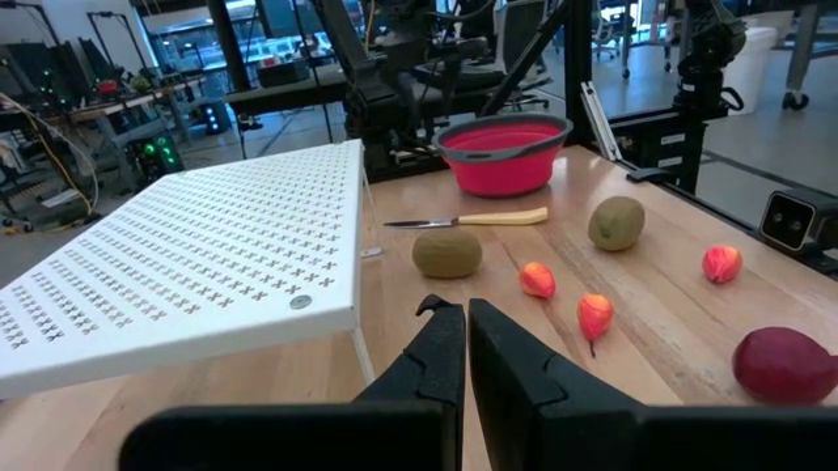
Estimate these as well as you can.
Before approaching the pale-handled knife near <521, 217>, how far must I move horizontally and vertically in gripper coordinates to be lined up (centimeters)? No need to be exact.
Right 11 cm and down 10 cm.
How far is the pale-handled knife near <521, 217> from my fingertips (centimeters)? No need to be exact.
Around 43 cm.
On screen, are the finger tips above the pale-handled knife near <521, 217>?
No.
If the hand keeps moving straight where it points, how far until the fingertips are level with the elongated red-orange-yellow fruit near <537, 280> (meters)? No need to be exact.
Around 0.25 m.
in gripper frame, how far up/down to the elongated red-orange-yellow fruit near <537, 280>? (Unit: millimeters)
Down 108 mm.
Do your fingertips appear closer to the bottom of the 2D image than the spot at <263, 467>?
No.
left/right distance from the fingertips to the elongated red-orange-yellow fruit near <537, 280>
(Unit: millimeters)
Right 92 mm.
